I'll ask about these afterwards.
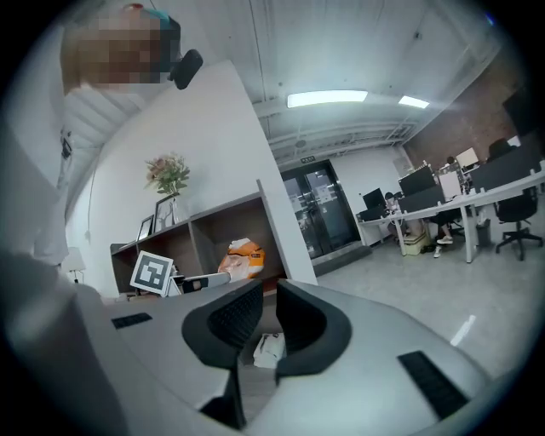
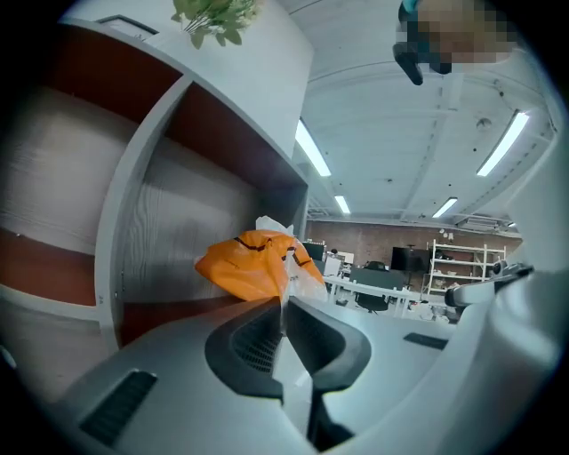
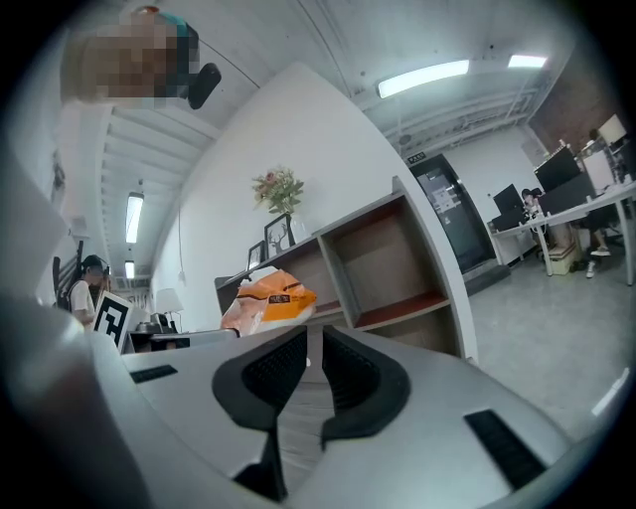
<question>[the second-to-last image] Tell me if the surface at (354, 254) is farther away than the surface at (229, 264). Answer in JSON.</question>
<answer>{"estimate": true}</answer>
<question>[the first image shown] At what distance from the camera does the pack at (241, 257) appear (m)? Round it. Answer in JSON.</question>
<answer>{"estimate_m": 0.3}</answer>
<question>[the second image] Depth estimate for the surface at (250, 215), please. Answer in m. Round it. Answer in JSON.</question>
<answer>{"estimate_m": 0.3}</answer>
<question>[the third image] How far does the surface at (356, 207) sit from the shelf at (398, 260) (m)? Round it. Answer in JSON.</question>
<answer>{"estimate_m": 0.2}</answer>
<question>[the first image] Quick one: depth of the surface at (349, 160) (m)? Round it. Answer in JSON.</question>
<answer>{"estimate_m": 3.3}</answer>
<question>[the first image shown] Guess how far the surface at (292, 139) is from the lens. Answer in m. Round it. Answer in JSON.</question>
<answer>{"estimate_m": 2.3}</answer>
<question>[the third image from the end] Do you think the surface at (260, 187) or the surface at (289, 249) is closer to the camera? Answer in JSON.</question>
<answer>{"estimate": "surface at (260, 187)"}</answer>
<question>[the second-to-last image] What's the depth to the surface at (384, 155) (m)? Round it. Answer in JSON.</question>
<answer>{"estimate_m": 1.9}</answer>
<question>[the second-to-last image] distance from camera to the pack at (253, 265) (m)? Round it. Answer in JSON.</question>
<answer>{"estimate_m": 0.1}</answer>
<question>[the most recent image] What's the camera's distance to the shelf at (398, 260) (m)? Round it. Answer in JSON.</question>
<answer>{"estimate_m": 0.4}</answer>
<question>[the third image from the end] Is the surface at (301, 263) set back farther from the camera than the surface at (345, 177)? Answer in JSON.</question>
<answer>{"estimate": false}</answer>
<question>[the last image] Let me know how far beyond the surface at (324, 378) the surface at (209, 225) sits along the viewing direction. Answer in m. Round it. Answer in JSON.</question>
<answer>{"estimate_m": 0.5}</answer>
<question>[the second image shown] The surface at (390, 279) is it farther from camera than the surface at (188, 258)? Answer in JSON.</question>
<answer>{"estimate": true}</answer>
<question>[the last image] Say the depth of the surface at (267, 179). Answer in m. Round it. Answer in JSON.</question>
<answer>{"estimate_m": 0.5}</answer>
